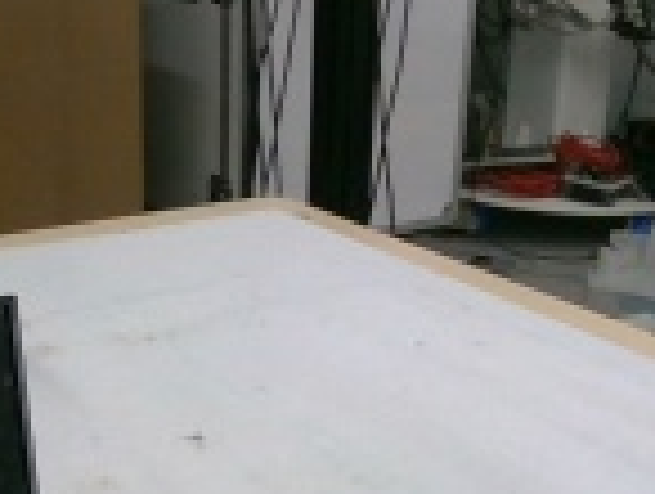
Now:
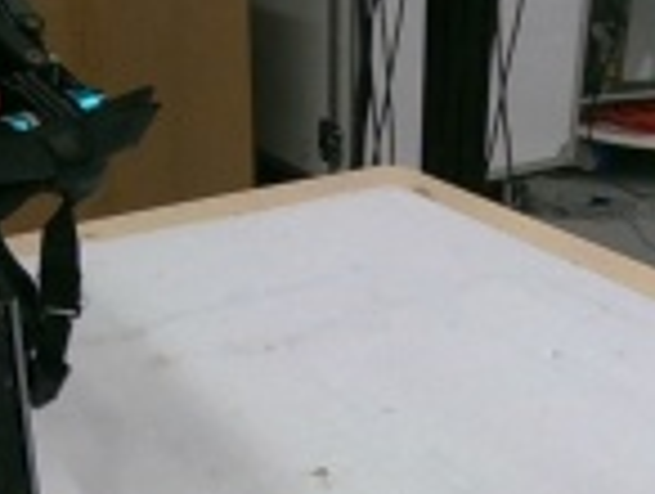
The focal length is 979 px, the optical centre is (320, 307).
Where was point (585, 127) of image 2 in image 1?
[468, 190]
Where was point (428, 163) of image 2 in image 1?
[313, 199]
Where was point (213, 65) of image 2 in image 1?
[105, 117]
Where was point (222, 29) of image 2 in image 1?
[114, 83]
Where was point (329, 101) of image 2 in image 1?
[220, 157]
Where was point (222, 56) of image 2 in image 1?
[114, 109]
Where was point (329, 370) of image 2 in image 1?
[208, 356]
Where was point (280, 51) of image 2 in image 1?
[172, 108]
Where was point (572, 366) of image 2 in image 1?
[433, 352]
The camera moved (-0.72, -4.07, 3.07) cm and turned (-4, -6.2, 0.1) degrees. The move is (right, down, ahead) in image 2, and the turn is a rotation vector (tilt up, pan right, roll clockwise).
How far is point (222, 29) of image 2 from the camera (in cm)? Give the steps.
Match in image 1: (114, 83)
Lens distortion: small
Corrected for the turn = (114, 83) rotated by (4, 6.2, -0.1) degrees = (219, 14)
Disparity in y = 14 - 29 = -15 px
Pixels from centre = 14 - 307 = -293 px
Depth = (focal length * move down - pixels from centre * move ahead) / disparity = (979 * (-4.07) - (-293) * 3.07) / (-15) = (-3984.53 - (-899.51)) / (-15) = -3085.02 / (-15) = 205.7 cm
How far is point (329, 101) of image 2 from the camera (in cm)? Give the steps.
Match in image 1: (220, 157)
Lens distortion: small
Corrected for the turn = (220, 157) rotated by (4, 6.2, -0.1) degrees = (325, 87)
Disparity in y = 87 - 101 = -14 px
Pixels from centre = 87 - 307 = -220 px
Depth = (focal length * move down - pixels from centre * move ahead) / disparity = (979 * (-4.07) - (-220) * 3.07) / (-14) = (-3984.53 - (-675.4)) / (-14) = -3309.13 / (-14) = 236.4 cm
